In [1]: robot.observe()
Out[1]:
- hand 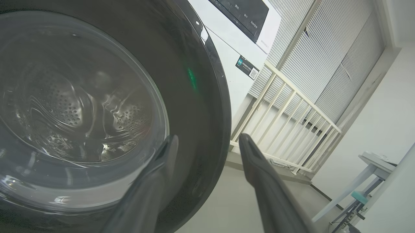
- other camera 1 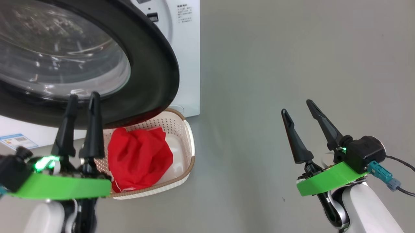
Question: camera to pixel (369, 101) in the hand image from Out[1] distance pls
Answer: 2.03 metres

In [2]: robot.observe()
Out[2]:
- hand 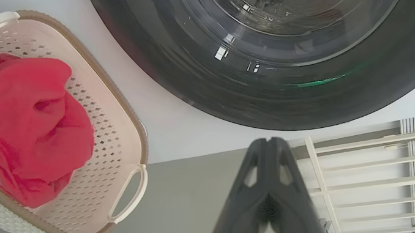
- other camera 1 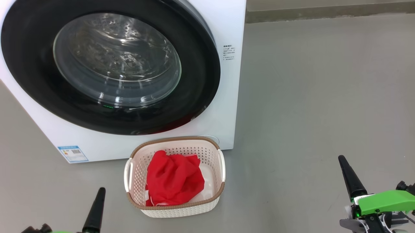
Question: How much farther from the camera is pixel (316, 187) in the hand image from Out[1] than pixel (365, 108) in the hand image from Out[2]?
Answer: 1.82 metres

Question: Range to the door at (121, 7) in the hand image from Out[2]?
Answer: 0.41 metres

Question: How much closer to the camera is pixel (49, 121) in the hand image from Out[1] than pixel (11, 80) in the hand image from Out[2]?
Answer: 0.12 metres

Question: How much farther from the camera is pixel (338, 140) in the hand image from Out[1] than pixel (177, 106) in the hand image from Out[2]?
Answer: 1.64 metres

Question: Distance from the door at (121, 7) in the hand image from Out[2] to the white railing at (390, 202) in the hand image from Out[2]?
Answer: 1.89 metres

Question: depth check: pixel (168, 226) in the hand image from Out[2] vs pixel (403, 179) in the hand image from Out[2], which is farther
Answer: Pixel (403, 179) in the hand image from Out[2]

